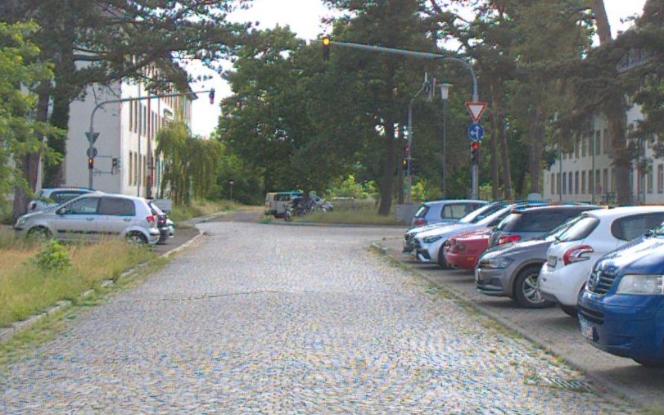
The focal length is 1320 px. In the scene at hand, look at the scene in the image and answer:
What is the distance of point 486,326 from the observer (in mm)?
17123

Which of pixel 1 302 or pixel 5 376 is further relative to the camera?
pixel 1 302

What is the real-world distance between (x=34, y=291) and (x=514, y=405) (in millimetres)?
9476

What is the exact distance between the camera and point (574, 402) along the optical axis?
1077 centimetres

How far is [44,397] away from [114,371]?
1408mm

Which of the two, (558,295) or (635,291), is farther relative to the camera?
(558,295)

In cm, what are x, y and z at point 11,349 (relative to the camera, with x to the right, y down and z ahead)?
(-341, 144, 1407)

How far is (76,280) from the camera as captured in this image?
21.0 meters

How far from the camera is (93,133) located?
7385cm

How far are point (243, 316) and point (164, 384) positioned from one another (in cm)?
585

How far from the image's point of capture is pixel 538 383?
11.8 m

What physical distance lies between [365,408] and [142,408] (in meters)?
1.65

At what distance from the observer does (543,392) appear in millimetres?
11220

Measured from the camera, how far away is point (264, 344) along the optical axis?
13777 millimetres

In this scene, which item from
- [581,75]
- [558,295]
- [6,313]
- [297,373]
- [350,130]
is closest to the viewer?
[297,373]

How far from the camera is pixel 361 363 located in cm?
1249

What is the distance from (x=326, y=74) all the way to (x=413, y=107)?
550cm

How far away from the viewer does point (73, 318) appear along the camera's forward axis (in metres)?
17.2

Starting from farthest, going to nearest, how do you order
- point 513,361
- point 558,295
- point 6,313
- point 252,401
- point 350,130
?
1. point 350,130
2. point 558,295
3. point 6,313
4. point 513,361
5. point 252,401

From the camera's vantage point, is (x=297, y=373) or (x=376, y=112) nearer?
(x=297, y=373)

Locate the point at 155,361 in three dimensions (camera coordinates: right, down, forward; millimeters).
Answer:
(-1669, 1384, 12465)

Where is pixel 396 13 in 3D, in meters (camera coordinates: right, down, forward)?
(3.66, -10.53, 75.22)

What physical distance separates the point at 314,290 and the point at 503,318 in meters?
4.68
